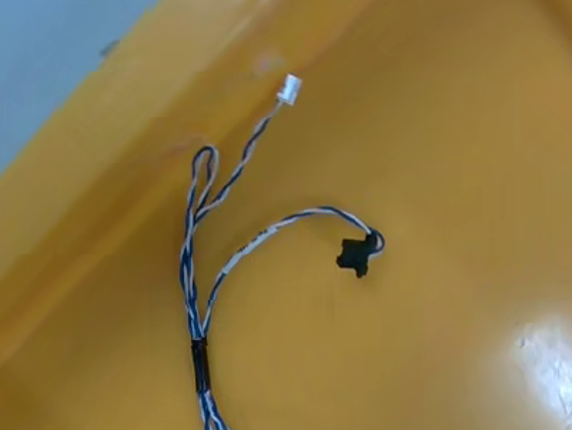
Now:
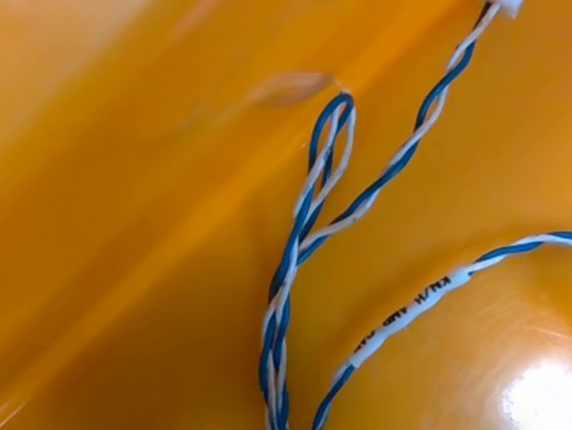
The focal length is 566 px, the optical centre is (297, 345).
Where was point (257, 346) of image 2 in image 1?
[178, 263]
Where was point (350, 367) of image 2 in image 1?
[223, 273]
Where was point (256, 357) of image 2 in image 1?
[177, 269]
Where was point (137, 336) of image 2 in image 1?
[121, 258]
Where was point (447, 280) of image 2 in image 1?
[266, 231]
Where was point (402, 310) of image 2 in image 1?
[246, 245]
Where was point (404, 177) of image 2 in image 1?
[245, 180]
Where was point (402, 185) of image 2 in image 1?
[244, 184]
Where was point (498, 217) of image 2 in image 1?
[292, 199]
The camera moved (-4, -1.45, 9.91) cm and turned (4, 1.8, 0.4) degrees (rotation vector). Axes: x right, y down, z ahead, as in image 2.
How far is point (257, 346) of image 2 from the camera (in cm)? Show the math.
Same point in image 1: (178, 263)
Lens distortion: small
Without the rotation = (178, 263) rotated by (-4, -1.8, -0.4) degrees = (160, 303)
Parallax in x = 160 − 257 = -97 px
Pixels from centre = 160 − 297 = -137 px
Depth = (focal length × move right − pixels from centre × move ahead) ÷ parallax = (566 × (-4) − (-137) × 9.91) ÷ (-97) = (-2264 − (-1357.67)) ÷ (-97) = -906.33 ÷ (-97) = 9.3 cm
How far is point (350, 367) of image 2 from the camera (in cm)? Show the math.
Same point in image 1: (223, 273)
Lens distortion: small
Without the rotation = (223, 273) rotated by (-4, -1.8, -0.4) degrees = (205, 313)
Parallax in x = 205 − 350 = -145 px
Pixels from centre = 205 − 297 = -92 px
Depth = (focal length × move right − pixels from centre × move ahead) ÷ parallax = (566 × (-4) − (-92) × 9.91) ÷ (-145) = (-2264 − (-911.72)) ÷ (-145) = -1352.28 ÷ (-145) = 9.3 cm
